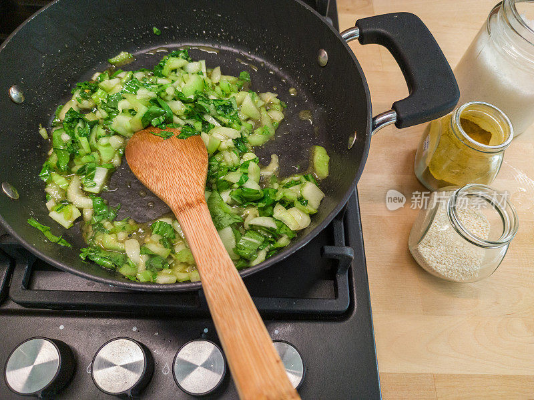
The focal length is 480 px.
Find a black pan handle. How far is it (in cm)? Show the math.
Location: (413, 67)
Endpoints: (384, 14), (436, 117)
Apparent span = √((436 − 384)² + (117 − 14)²) = 115 px
Actual span ≈ 8.4 cm
Depth = focal length × actual span / apparent span = 480 × 8.4 / 115 = 35.1 cm
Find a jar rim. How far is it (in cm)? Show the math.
Location: (496, 205)
Endpoints: (450, 195), (514, 235)
Apparent span = √((514 − 450)² + (235 − 195)²) = 75 px
Actual span ≈ 5.7 cm
Depth = focal length × actual span / apparent span = 480 × 5.7 / 75 = 36.5 cm
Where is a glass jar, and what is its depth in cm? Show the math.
Location: (464, 233)
Endpoints: (416, 260), (510, 205)
Apparent span = √((510 − 416)² + (260 − 205)²) = 109 px
Actual span ≈ 8.4 cm
Depth = focal length × actual span / apparent span = 480 × 8.4 / 109 = 37.0 cm
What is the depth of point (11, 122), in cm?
41.0
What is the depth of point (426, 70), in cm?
34.5
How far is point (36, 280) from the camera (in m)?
0.357
